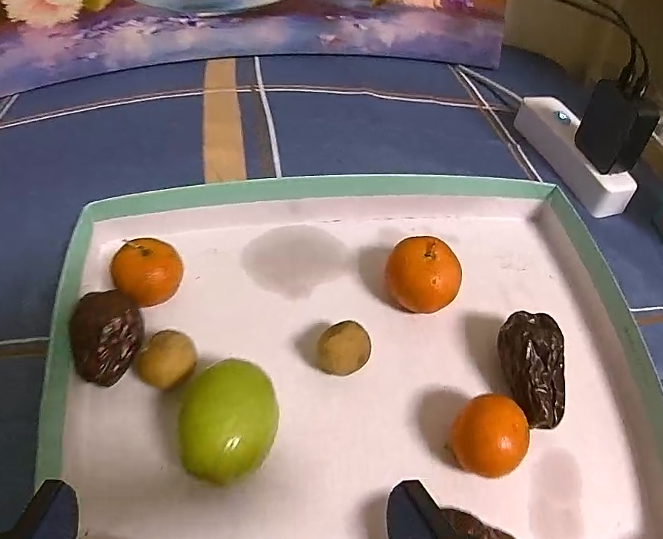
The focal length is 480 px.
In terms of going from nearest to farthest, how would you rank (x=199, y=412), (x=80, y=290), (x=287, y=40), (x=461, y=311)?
(x=199, y=412)
(x=80, y=290)
(x=461, y=311)
(x=287, y=40)

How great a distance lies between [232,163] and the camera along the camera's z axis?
295mm

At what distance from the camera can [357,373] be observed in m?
0.21

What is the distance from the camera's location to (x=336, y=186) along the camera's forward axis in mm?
263

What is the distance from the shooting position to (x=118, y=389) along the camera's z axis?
0.19m

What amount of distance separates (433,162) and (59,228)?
250 mm

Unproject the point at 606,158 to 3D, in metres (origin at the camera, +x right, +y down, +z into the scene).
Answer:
(0.210, -0.091, 0.308)

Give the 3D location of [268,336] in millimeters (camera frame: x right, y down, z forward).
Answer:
(-30, 32, 221)

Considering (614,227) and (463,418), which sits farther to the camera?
(614,227)

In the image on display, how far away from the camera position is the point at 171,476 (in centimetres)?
17.2

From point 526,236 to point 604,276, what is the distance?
62mm

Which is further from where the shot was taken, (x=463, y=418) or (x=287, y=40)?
(x=287, y=40)

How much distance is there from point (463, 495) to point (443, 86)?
13.87 inches

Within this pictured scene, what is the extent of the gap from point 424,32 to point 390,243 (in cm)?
27.7

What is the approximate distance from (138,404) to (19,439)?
0.205 feet

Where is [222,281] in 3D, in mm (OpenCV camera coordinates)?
(-56, 6, 238)

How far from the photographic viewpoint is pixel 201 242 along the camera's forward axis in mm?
253

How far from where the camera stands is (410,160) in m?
0.32

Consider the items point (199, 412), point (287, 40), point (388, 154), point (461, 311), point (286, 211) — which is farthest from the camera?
point (287, 40)

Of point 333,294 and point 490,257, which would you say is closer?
point 333,294

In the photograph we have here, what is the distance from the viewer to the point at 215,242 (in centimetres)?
25.4

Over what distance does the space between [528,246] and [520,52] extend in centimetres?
37.2

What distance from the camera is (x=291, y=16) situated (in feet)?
1.29
